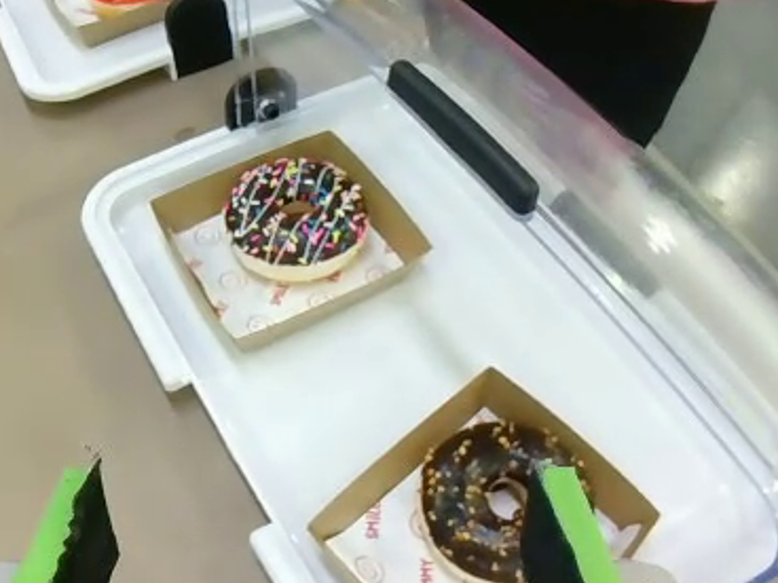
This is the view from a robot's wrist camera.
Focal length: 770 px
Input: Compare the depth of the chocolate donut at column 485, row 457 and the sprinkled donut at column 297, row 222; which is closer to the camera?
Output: The chocolate donut
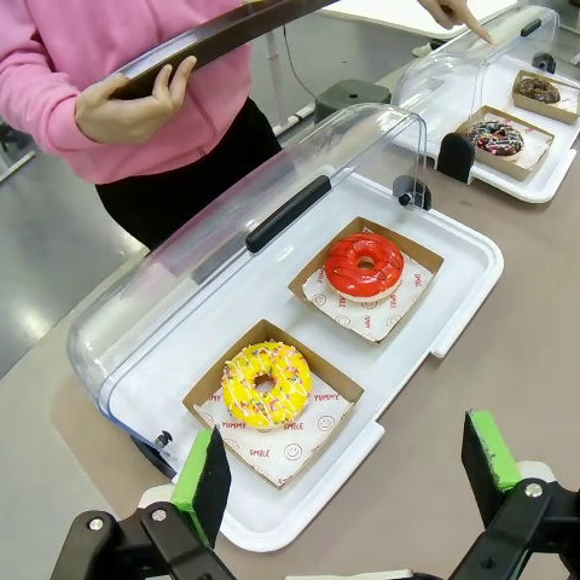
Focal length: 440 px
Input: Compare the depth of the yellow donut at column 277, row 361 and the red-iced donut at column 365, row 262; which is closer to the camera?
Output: The yellow donut
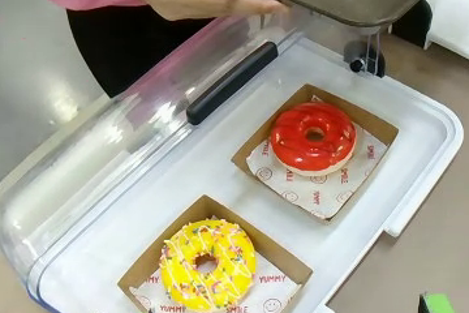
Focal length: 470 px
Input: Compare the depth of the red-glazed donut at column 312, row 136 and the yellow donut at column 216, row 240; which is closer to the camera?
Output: The yellow donut
